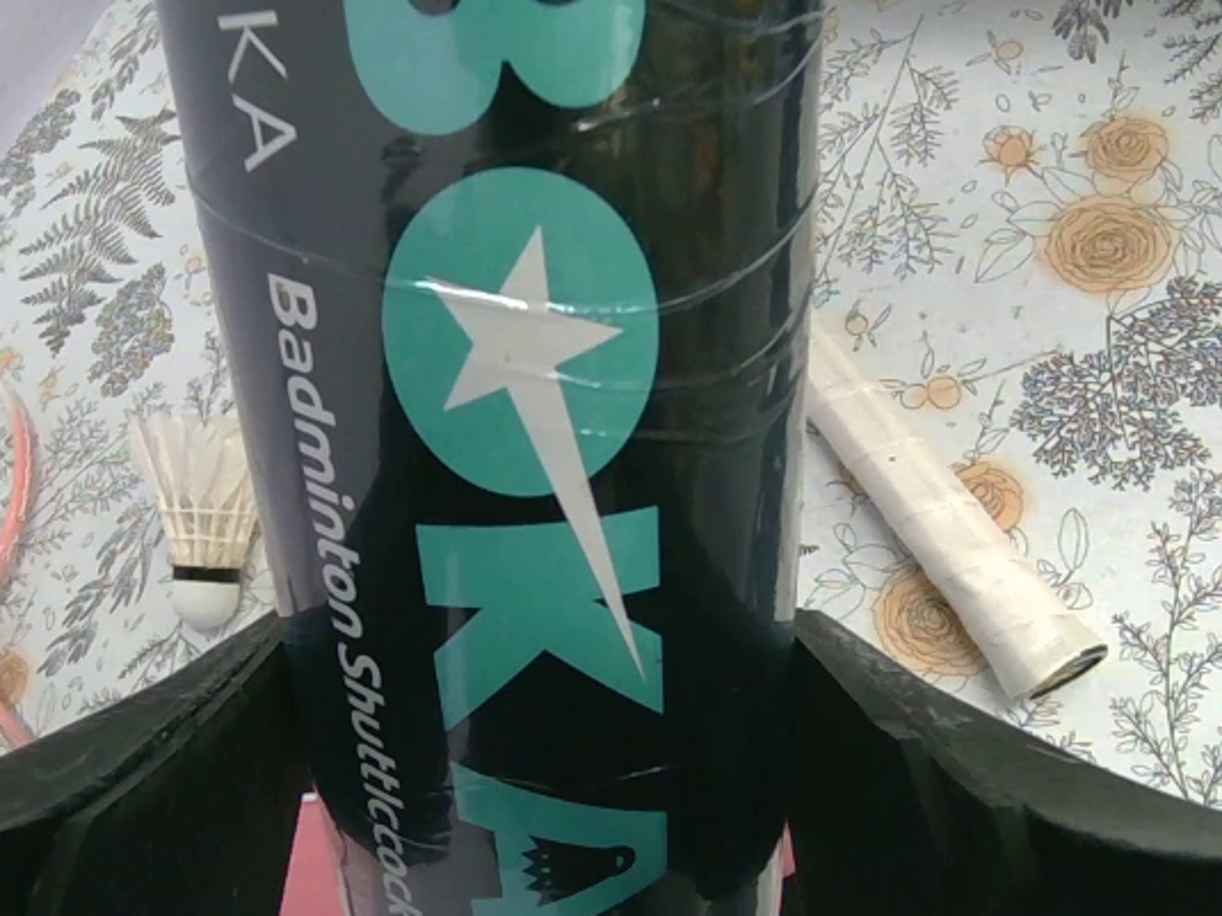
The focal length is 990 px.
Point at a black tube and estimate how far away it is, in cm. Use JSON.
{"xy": [492, 126], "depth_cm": 7.6}
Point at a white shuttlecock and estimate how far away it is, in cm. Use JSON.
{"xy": [215, 503], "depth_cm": 38.8}
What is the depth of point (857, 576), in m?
0.330
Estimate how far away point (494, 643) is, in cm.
9.6
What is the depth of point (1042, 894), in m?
0.063
